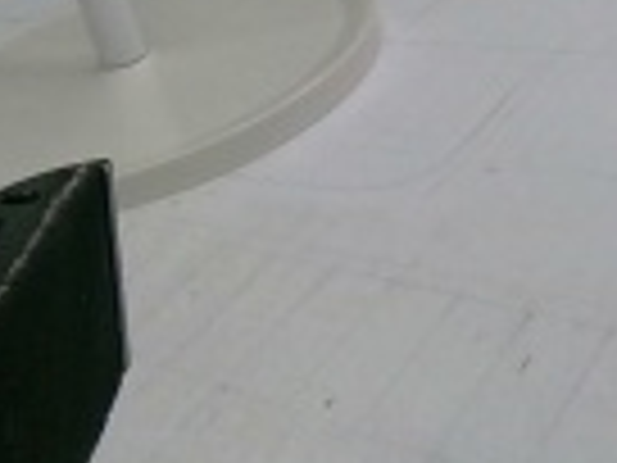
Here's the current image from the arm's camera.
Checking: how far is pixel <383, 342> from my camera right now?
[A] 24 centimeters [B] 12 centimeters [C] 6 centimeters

[A]

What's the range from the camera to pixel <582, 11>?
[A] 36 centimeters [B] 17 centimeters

[A]

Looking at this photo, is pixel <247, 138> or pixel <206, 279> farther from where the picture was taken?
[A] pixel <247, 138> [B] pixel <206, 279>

[A]

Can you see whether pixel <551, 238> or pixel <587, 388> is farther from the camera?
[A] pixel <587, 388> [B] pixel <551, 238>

[B]

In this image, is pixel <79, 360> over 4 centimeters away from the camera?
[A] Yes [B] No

[A]

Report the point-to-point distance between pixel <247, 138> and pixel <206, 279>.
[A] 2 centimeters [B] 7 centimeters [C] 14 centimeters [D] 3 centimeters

[B]

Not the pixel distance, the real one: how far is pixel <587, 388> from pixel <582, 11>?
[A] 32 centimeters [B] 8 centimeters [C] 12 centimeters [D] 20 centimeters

[D]

